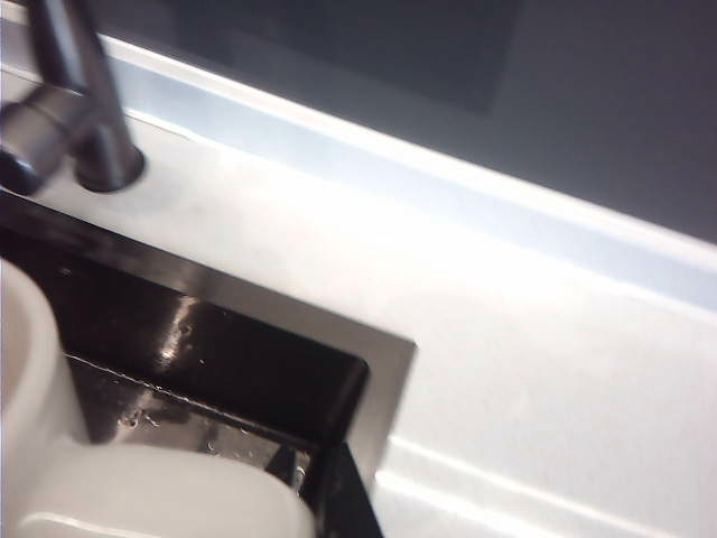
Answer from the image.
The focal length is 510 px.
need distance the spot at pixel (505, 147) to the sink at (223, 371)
23.7 centimeters
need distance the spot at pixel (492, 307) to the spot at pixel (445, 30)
18.1 centimeters
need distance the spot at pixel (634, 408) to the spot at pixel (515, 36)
24.1 centimeters
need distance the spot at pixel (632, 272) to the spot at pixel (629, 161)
8.9 centimeters
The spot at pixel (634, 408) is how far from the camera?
32.9 centimeters
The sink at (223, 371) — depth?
30.4 centimeters
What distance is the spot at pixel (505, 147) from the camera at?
35.2 centimeters
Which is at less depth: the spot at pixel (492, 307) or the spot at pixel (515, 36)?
the spot at pixel (515, 36)
